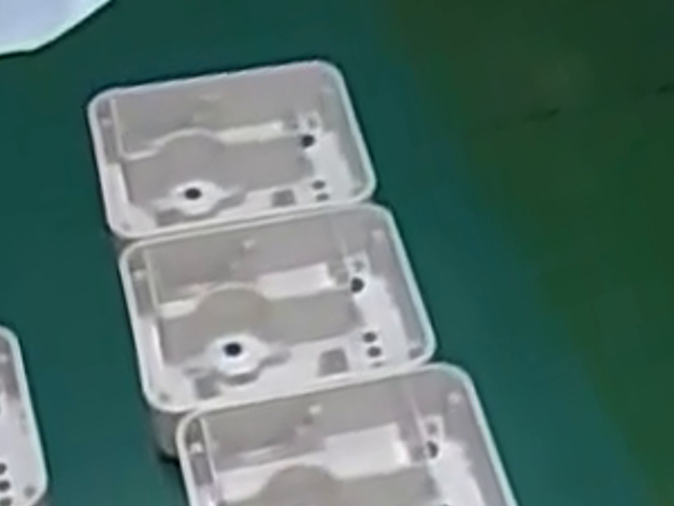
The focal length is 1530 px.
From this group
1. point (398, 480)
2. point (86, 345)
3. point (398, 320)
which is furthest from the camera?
point (86, 345)

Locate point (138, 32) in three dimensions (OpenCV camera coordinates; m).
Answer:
(-0.108, -0.119, 0.831)

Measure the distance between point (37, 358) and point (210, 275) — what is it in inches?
12.67

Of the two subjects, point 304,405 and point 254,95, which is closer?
point 304,405

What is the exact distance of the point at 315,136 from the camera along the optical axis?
2.502 ft

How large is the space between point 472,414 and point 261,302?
111mm

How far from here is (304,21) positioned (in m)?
0.92

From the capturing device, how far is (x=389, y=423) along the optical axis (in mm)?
659

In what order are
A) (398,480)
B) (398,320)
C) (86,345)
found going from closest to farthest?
(398,480) → (398,320) → (86,345)

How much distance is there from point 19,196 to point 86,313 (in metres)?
0.10

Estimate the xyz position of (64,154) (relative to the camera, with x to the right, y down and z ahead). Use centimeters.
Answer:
(-15.7, -5.7, 88.0)

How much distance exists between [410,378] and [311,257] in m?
0.09

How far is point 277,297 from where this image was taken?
697 millimetres

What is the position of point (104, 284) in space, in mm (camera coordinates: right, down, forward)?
(-146, 20, 960)

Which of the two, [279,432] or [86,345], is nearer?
[279,432]

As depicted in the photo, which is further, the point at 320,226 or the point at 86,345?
the point at 86,345

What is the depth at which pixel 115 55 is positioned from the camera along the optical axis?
84.1 centimetres

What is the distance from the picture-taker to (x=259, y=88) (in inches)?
29.61

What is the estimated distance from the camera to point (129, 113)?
2.444ft

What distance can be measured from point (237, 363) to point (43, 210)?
0.27 metres

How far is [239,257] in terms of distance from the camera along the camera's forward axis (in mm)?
697

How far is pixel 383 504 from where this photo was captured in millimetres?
638

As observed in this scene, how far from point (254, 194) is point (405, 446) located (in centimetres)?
15.5
